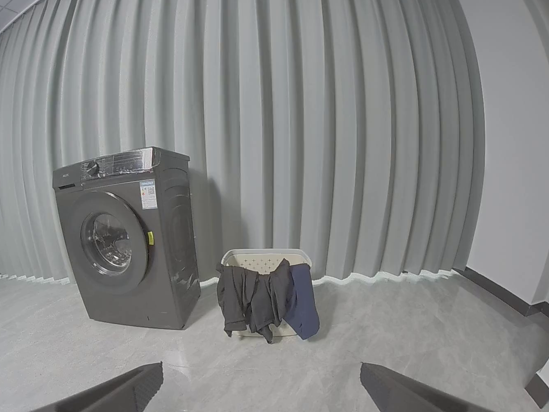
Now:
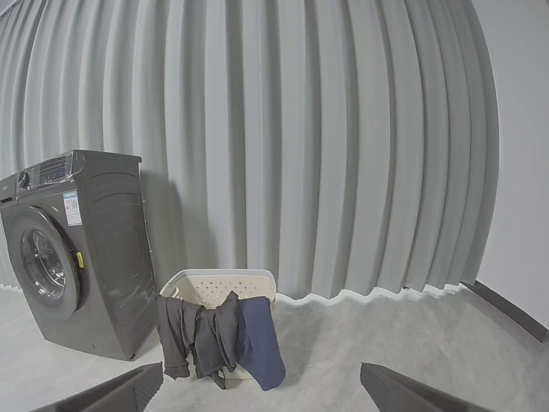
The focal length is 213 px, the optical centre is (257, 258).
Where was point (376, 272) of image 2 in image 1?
[379, 257]
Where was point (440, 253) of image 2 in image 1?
[433, 242]
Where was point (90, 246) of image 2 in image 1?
[162, 226]
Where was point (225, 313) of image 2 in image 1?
[280, 274]
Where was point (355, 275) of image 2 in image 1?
[362, 260]
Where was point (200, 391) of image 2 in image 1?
[249, 346]
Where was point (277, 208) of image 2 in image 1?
[300, 203]
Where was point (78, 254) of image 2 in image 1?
[150, 233]
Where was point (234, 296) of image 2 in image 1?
[286, 262]
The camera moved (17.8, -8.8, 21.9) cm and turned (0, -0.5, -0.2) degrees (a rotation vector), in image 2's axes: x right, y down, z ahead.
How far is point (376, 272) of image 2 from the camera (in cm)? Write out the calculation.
In image 1: (379, 257)
Lens distortion: too large to triangulate
Depth by eye ≈ 119.1 cm
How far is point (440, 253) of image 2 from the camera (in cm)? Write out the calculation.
In image 1: (433, 242)
Lens distortion: too large to triangulate
Depth by eye ≈ 114.7 cm
